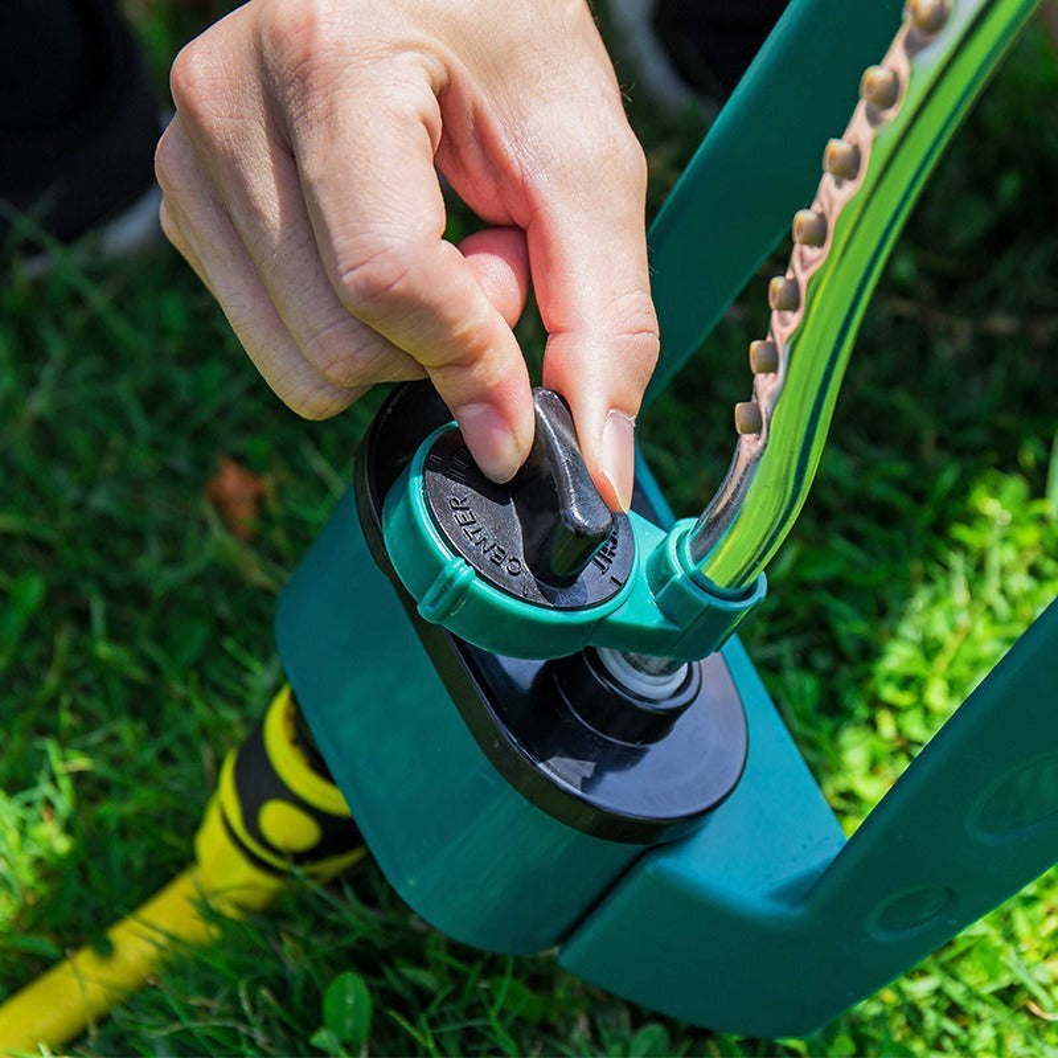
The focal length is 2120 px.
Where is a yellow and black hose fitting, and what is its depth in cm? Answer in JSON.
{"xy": [275, 808], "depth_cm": 42.7}
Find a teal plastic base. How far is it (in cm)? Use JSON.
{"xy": [423, 763], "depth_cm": 38.2}
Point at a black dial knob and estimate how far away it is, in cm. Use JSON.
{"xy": [533, 516], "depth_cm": 34.5}
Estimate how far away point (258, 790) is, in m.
0.43
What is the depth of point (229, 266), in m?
0.36
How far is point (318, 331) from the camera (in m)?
0.35
